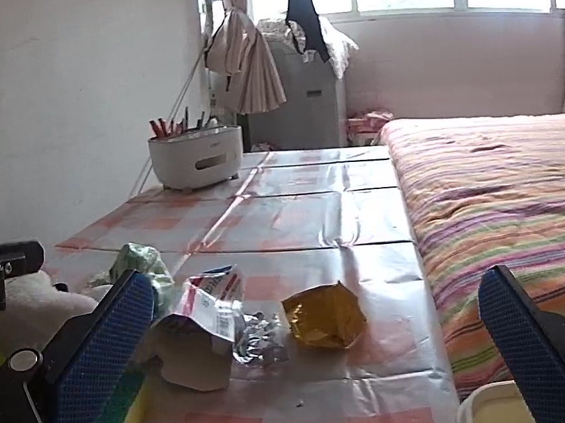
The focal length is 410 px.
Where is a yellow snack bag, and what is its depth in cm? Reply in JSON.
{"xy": [323, 313], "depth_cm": 31.7}
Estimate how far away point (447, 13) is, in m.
2.650
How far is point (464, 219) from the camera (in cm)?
54.7
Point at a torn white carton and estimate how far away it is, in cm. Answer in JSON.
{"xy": [198, 347], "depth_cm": 28.1}
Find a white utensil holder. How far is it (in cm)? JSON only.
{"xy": [194, 155], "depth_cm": 82.7}
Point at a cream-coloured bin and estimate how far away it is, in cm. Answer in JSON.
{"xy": [479, 417], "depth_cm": 21.0}
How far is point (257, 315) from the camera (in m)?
0.370
